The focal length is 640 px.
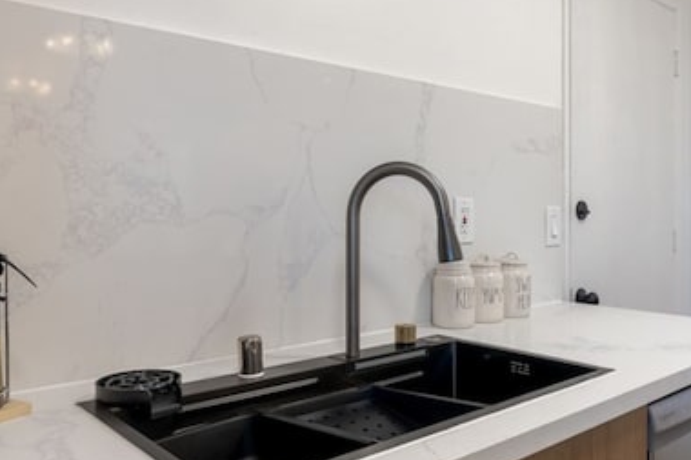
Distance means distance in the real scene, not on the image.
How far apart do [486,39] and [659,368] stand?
1027 millimetres

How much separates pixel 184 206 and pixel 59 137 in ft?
0.77

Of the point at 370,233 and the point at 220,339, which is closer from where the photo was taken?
the point at 220,339

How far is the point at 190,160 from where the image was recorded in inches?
47.0

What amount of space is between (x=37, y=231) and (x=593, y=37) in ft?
6.15

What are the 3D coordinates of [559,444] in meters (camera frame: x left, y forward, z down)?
(-0.32, 0.95, 0.32)

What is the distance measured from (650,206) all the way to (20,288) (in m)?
2.23

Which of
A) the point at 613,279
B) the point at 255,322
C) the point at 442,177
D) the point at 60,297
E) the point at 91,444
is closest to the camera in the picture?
the point at 91,444

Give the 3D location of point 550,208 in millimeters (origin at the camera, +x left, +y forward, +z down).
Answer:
(-651, 1962, -70)

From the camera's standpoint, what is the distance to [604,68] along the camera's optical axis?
2.20m

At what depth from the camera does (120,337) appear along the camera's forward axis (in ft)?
3.70

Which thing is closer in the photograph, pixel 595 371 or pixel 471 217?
pixel 595 371

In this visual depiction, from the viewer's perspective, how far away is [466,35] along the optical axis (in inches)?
67.4

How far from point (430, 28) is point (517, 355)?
2.81ft

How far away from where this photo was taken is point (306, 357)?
1272mm

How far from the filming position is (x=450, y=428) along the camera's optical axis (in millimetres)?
859

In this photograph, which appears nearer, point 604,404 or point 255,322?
point 604,404

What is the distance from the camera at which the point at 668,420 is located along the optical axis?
112 cm

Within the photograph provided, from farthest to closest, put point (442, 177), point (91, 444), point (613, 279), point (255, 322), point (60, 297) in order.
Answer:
point (613, 279)
point (442, 177)
point (255, 322)
point (60, 297)
point (91, 444)

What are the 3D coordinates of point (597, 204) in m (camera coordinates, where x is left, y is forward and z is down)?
(-0.90, 2.18, -0.09)

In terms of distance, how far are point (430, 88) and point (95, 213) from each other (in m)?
0.87

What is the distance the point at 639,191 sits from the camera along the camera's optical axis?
2389mm

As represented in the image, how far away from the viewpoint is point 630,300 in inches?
91.3
